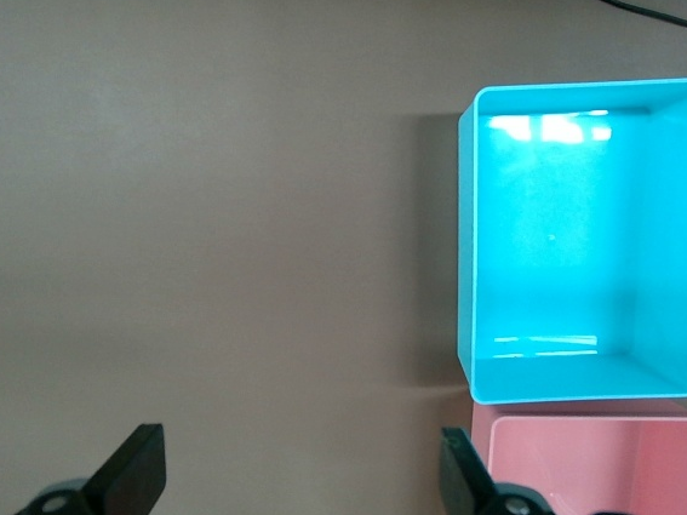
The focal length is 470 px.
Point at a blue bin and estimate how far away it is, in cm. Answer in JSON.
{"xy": [589, 181], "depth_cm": 54.4}
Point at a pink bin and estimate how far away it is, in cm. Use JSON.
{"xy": [634, 458], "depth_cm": 60.5}
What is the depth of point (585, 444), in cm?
60.2
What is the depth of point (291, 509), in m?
0.626
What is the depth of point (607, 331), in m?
0.577
